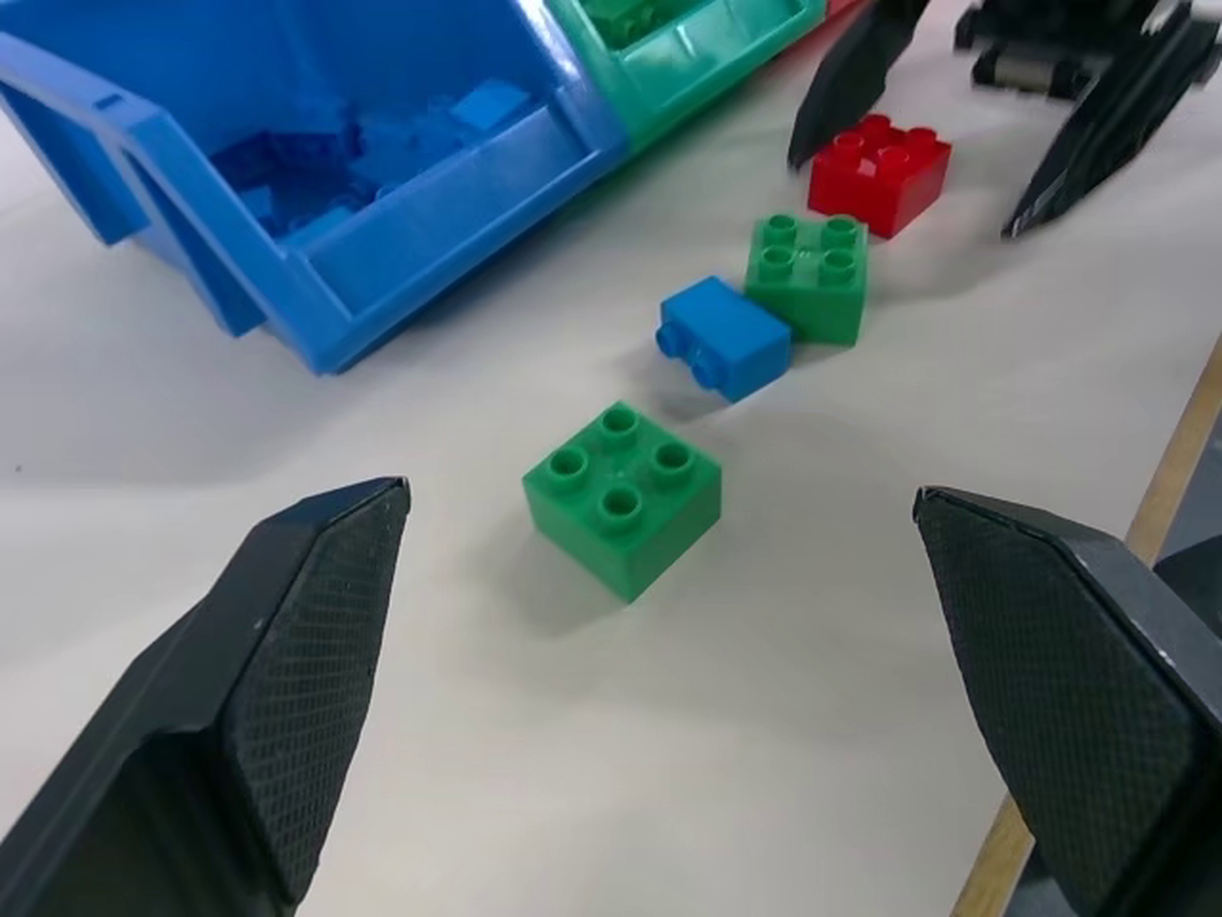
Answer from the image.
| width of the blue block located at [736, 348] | 36 millimetres. |
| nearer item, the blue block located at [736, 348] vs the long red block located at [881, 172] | The blue block. |
